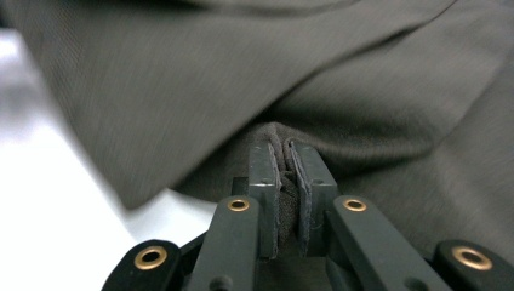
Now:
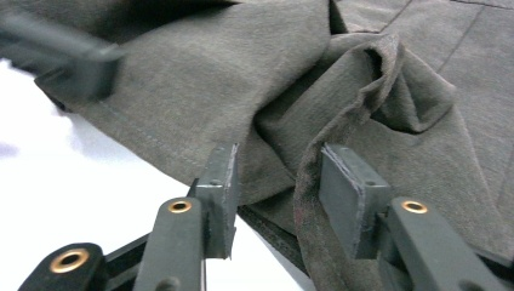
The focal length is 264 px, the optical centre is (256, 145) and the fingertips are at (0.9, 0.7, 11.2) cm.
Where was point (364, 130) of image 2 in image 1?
[411, 138]
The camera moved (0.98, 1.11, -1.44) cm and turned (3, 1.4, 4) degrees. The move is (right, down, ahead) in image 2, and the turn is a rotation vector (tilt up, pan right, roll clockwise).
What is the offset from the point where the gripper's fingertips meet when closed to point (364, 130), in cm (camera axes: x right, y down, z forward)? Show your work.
Match in image 1: (411, 138)
Lens distortion: small
Without the rotation = (411, 138) rotated by (-3, -1.4, -4) degrees = (402, 141)
Parallax in x = 402 - 364 = 38 px
Pixels from centre = 402 - 256 = 146 px
Depth = (focal length · move right - pixels from centre · move ahead) / parallax = (264 · 0.98 - 146 · (-1.44)) / 38 = (258.72 - (-210.24)) / 38 = 468.96 / 38 = 12.3 cm
Right of the camera = (x - centre x) · depth / focal length = (364 - 256) · 12.3 / 264 = 5.0 cm
Down from the camera = (y - centre y) · depth / focal length = (130 - 145) · 12.3 / 264 = -0.7 cm
From the fingertips = (right, down, depth) - fingertips = (5.0, -0.7, 12.3) - (0.9, 0.7, 11.2) = (4.1, -1.4, 1.1) cm
Is that point where the fingertips would close? maybe
